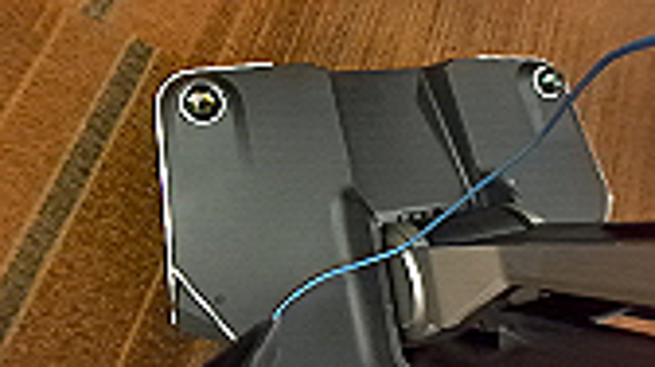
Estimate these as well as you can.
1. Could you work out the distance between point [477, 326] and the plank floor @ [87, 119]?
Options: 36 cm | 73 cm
73 cm
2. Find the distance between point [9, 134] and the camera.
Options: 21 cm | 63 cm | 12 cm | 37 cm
63 cm
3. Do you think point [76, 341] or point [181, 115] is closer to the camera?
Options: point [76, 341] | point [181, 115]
point [181, 115]
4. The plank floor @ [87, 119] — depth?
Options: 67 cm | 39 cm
67 cm
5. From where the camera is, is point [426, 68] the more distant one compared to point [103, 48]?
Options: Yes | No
No
